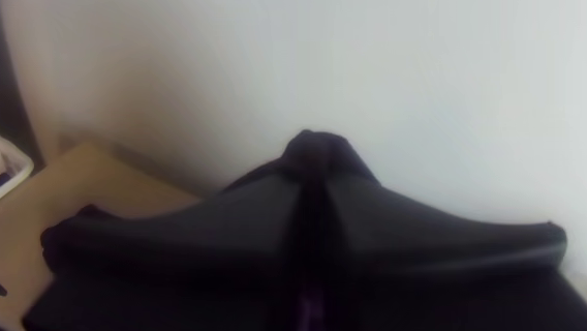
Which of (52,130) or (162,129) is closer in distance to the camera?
(162,129)

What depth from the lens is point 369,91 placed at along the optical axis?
0.531 m

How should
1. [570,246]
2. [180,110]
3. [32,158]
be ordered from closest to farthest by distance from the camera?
[570,246] < [180,110] < [32,158]

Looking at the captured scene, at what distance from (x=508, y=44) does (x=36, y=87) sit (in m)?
1.509

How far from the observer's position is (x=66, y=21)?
79.3 centimetres

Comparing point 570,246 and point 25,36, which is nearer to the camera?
point 570,246

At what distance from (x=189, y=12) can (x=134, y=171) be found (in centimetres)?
36.5

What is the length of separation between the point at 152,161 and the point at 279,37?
55.2 centimetres

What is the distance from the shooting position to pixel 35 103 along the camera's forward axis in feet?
3.954

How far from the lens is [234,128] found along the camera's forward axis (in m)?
0.699

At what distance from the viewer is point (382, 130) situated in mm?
562

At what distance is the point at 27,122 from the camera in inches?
54.53

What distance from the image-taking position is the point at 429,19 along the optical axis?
16.79 inches

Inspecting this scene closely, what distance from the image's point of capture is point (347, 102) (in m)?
0.560

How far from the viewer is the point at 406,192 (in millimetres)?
616

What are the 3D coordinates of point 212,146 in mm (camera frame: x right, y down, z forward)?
(-175, -37, 758)

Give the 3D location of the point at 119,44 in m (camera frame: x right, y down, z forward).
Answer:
(-0.415, -0.259, 0.728)

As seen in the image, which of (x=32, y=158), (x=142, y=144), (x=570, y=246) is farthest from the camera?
(x=32, y=158)

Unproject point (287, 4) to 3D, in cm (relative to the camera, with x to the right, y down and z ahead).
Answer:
(-1.1, -24.3, 50.2)

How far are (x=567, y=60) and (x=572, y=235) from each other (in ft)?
1.176

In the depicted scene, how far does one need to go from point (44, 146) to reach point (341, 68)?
61.12 inches

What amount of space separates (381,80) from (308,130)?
16.8 centimetres

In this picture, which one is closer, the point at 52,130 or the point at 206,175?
the point at 206,175
